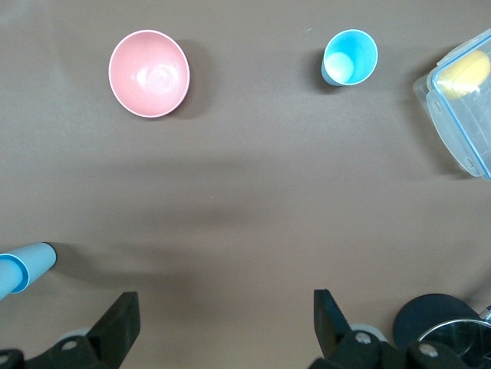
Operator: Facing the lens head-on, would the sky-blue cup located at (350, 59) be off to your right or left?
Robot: Left
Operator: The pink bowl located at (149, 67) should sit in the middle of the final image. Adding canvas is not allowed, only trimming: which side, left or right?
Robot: Right
